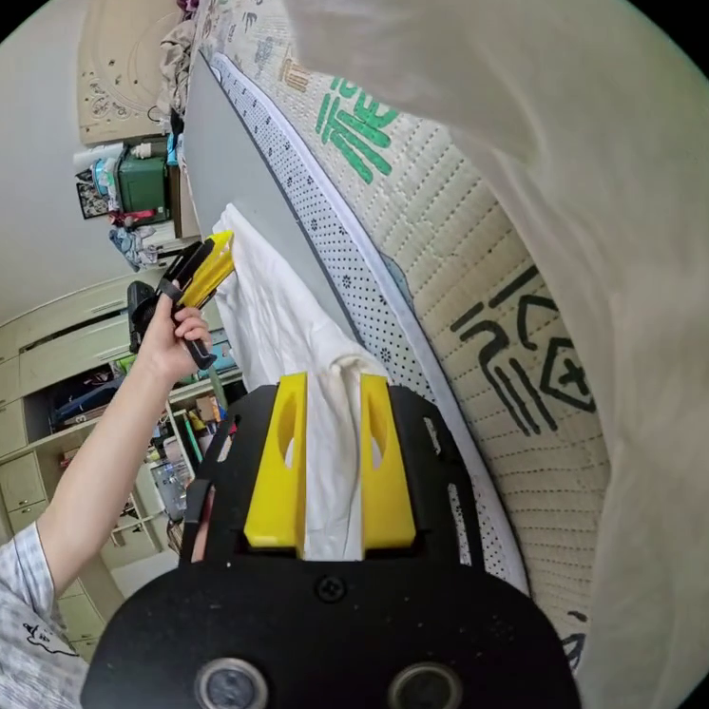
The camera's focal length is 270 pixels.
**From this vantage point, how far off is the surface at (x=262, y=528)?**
I'd say 5.4 centimeters.

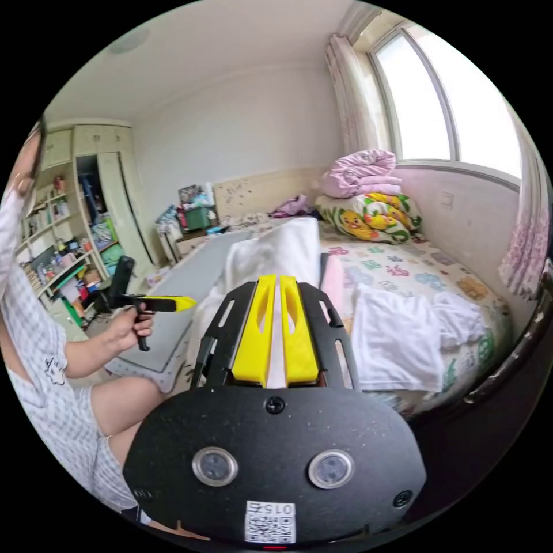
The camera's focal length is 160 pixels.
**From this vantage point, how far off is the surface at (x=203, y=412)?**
I'd say 4.0 centimeters.

